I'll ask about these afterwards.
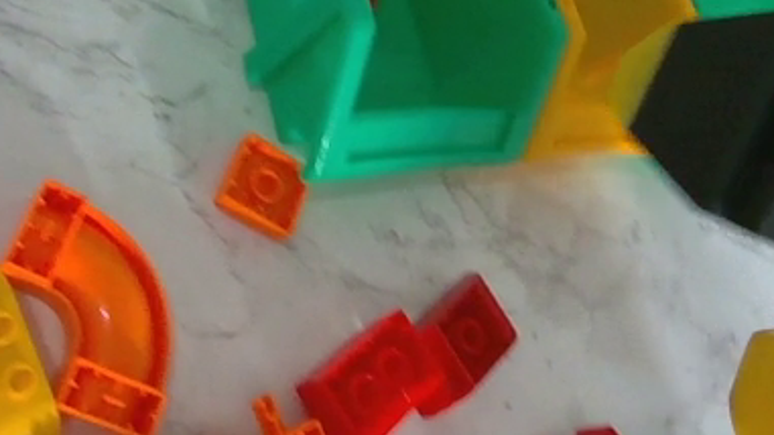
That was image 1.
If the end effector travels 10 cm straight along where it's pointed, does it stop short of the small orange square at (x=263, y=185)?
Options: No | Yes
Yes

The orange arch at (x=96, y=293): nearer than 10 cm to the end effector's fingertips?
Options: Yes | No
No

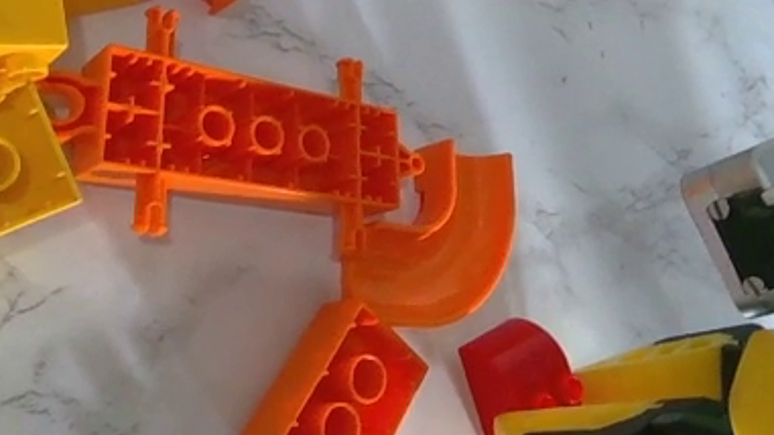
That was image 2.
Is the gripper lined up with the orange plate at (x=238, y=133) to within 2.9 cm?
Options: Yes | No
No

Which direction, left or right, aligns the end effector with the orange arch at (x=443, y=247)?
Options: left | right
right

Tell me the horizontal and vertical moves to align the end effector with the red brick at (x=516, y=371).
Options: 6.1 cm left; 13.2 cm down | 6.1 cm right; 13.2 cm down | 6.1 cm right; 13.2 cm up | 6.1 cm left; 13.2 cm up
6.1 cm right; 13.2 cm down

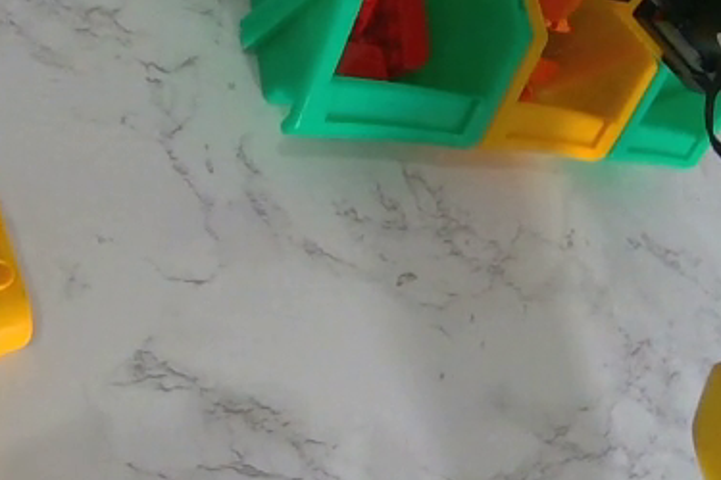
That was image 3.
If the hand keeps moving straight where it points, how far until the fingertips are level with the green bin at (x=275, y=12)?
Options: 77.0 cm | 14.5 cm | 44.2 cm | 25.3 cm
25.3 cm

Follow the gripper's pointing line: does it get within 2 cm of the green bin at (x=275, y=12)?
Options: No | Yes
No

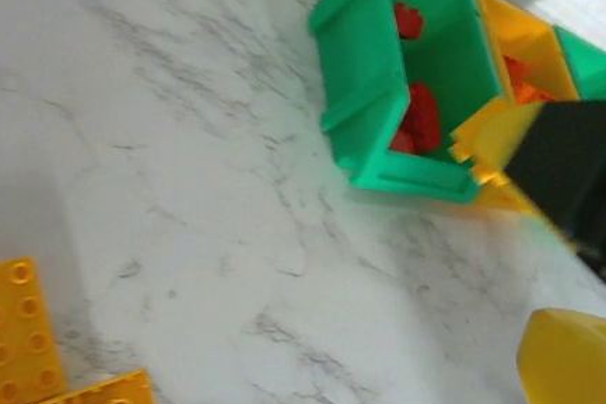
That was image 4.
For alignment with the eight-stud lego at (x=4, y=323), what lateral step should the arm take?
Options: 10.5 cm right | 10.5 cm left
10.5 cm left

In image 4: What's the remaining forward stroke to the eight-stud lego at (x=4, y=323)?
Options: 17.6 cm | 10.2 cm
10.2 cm

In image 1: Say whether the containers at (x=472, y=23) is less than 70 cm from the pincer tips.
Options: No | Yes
Yes

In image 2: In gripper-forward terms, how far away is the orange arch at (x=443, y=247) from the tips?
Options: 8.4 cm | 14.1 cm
14.1 cm

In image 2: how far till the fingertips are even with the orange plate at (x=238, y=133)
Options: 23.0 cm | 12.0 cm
12.0 cm

